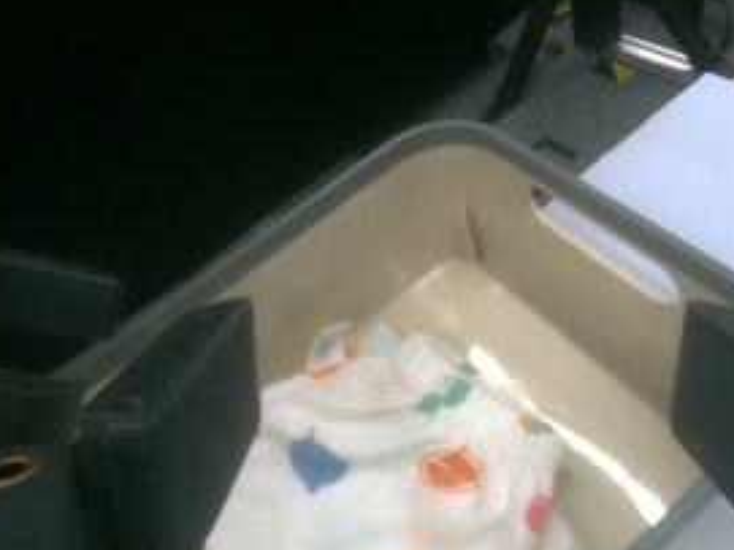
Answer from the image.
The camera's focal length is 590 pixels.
If you measured straight from the spot at pixel column 608, row 448 to the spot at pixel column 25, row 318 with a ruler, what would you get in metres? Digits only.
Answer:
0.23
What's the camera's distance to the garment seen at column 407, row 502 in metres? Digits only.
Answer:
0.25
Say the depth of the spot at pixel column 52, row 486. Answer in metres. Digits only.
Answer:
0.06
Estimate the true distance between the spot at pixel column 621, row 218 and the garment seen at column 407, row 502. Answer in metres. Digits only.
Answer:
0.14
